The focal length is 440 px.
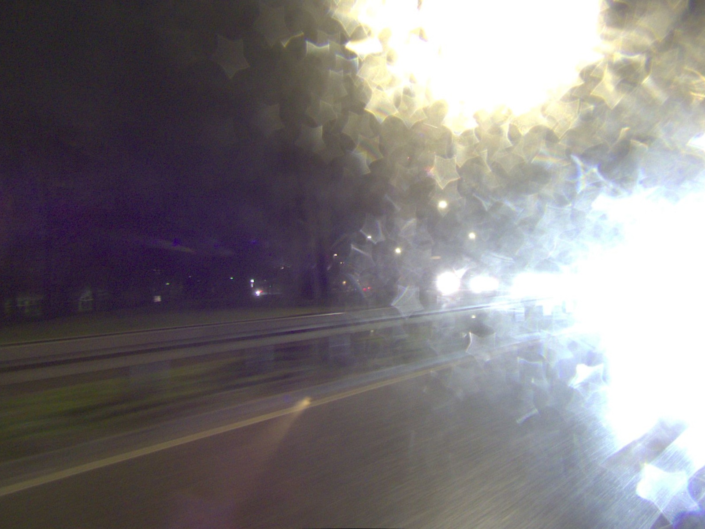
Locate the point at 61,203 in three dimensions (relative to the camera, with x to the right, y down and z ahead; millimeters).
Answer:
(-41350, -8380, 62374)

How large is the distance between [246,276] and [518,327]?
67.9 m

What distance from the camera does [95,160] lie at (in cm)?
6548

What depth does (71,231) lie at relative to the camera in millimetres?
49200

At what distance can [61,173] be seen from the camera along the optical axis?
6597cm

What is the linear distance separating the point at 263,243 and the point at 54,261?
3004cm

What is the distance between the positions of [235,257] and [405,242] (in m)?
62.9

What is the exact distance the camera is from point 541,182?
79.4 metres

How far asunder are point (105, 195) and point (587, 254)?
79.5 meters

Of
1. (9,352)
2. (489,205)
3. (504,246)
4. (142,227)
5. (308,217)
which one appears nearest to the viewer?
(9,352)

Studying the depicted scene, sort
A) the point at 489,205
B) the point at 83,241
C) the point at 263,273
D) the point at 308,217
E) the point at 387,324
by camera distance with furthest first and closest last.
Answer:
1. the point at 263,273
2. the point at 83,241
3. the point at 308,217
4. the point at 489,205
5. the point at 387,324

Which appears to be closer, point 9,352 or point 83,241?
point 9,352

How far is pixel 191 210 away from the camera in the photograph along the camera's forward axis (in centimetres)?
6384

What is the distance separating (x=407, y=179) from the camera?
905cm

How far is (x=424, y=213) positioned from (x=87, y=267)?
4953 cm

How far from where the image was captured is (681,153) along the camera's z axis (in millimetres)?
64153

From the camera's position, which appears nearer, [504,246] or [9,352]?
[9,352]

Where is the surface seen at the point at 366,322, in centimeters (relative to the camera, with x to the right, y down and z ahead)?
(21, 82, 641)

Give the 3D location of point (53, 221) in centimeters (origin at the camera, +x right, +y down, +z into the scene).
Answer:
(-4497, -624, 6600)

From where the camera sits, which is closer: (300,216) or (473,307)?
(473,307)

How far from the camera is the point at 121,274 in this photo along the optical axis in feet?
171

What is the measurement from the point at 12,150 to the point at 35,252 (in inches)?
733

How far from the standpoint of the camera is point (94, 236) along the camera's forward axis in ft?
160
